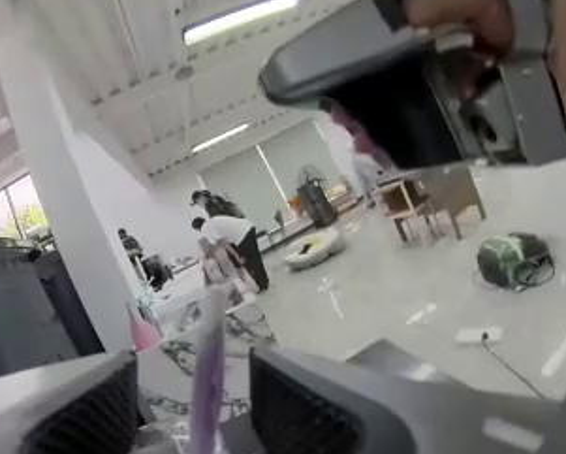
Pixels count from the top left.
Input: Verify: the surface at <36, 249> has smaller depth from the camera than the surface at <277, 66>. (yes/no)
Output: No.
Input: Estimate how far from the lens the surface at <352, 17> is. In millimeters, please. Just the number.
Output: 106
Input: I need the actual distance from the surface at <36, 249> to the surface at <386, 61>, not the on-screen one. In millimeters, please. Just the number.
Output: 1184
